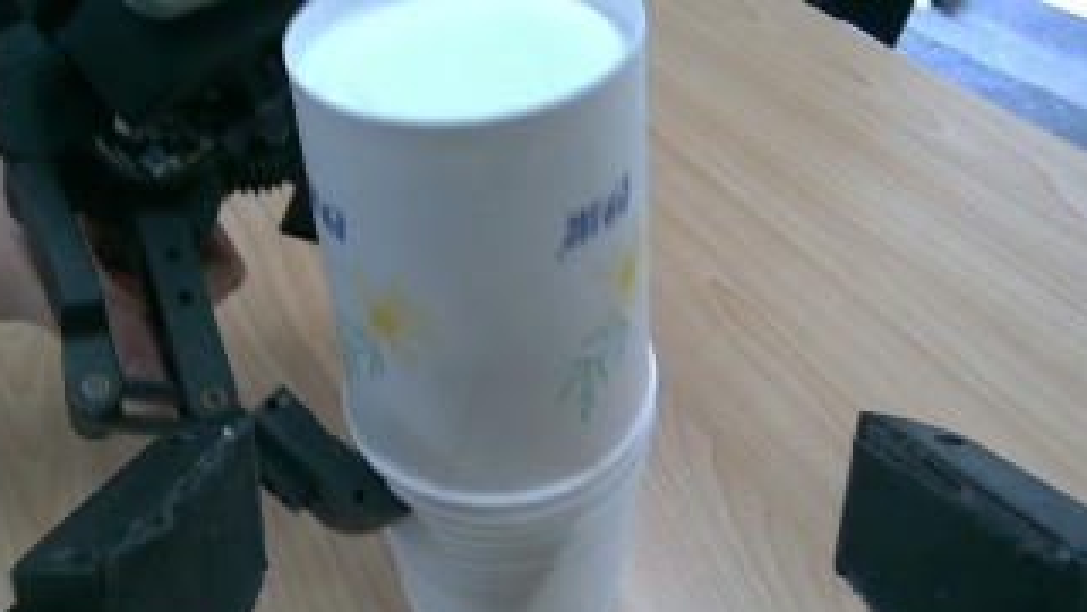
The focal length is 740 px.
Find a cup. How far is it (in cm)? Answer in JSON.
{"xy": [443, 246], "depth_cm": 10.8}
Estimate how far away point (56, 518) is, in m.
0.280
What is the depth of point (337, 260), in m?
0.123
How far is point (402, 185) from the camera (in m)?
0.103
